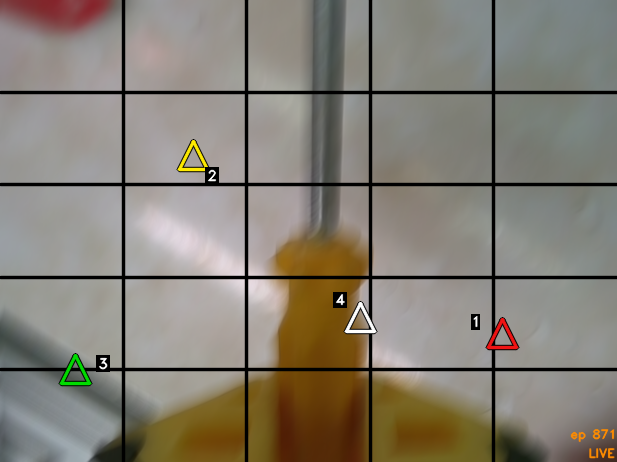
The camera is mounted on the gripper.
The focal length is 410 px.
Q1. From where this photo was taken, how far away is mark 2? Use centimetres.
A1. 18.1

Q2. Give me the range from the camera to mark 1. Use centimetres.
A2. 17.6

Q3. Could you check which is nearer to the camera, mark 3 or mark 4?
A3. mark 4

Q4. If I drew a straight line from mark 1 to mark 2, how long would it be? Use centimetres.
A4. 15.7

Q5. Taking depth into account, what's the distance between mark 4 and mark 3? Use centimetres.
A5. 15.5

